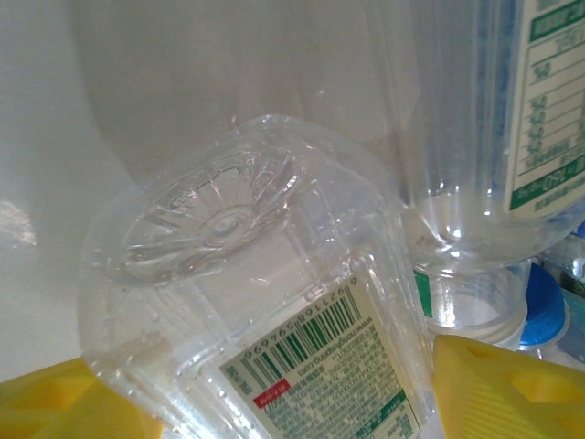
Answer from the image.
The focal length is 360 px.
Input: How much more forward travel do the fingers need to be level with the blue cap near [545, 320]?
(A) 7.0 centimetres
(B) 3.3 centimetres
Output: (B) 3.3 centimetres
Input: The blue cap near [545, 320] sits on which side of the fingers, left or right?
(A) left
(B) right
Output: (B) right
